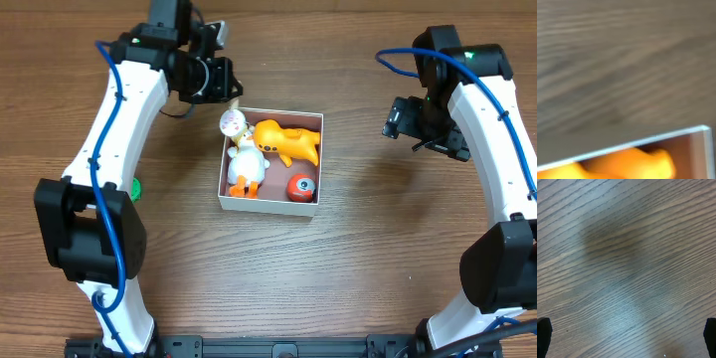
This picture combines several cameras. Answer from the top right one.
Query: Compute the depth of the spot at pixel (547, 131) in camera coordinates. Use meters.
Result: 0.27 m
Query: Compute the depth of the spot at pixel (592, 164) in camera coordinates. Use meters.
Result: 0.25 m
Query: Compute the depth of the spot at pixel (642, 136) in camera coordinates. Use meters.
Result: 0.24 m
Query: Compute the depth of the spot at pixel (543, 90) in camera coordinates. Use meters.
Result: 0.27 m
